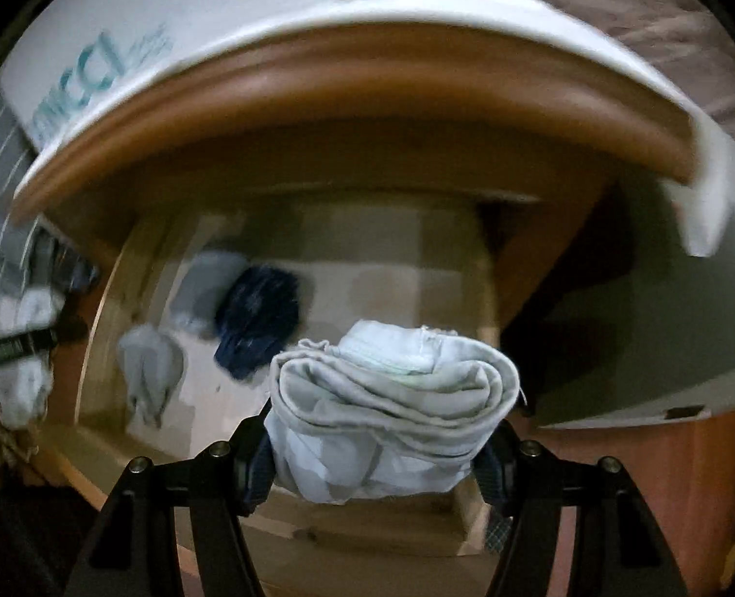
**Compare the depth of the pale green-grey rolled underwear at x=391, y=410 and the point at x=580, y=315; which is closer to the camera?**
The pale green-grey rolled underwear at x=391, y=410, it seems.

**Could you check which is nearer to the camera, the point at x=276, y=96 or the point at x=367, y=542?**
Going with the point at x=276, y=96.

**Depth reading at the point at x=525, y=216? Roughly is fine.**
I'd estimate 160 millimeters.

